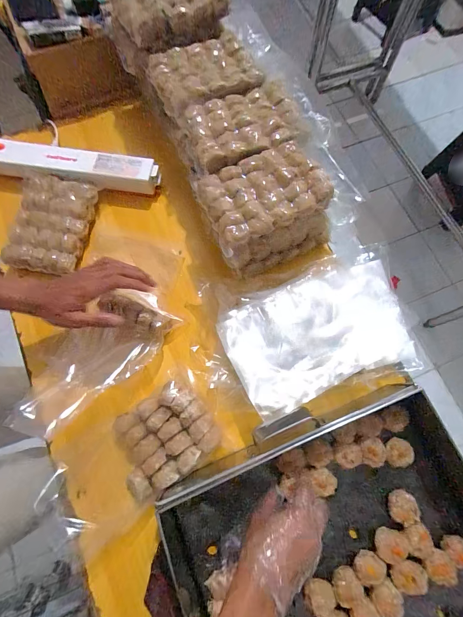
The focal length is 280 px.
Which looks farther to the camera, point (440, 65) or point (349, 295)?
point (440, 65)

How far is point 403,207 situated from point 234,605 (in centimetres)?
175.4

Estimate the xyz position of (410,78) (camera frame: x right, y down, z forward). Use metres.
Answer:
(1.075, -1.370, 1.675)

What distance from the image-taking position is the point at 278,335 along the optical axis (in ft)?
1.438

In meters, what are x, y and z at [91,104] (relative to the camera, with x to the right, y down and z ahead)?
(-0.316, -0.462, 0.668)

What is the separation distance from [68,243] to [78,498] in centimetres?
42.0

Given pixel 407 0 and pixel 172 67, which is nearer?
pixel 172 67

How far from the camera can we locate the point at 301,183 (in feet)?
1.385

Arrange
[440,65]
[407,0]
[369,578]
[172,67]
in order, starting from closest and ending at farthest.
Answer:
1. [369,578]
2. [172,67]
3. [407,0]
4. [440,65]

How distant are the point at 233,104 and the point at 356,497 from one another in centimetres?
65.7

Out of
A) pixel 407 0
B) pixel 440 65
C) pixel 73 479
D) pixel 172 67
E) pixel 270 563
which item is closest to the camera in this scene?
pixel 270 563

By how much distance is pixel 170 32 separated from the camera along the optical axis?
1.717 feet

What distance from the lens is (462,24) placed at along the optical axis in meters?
1.481

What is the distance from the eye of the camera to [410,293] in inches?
56.77

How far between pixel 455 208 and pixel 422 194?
0.558 ft

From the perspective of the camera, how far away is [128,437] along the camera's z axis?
427mm

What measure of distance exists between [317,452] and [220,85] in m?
0.621

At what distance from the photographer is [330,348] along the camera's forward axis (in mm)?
428

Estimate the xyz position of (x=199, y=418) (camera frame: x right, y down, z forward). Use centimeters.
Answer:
(-4.9, 17.2, 43.7)

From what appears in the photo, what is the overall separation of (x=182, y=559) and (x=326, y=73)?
2.061 metres

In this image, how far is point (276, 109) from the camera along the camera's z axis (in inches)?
18.41

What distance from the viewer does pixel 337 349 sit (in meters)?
0.425

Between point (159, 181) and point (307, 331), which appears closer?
point (307, 331)
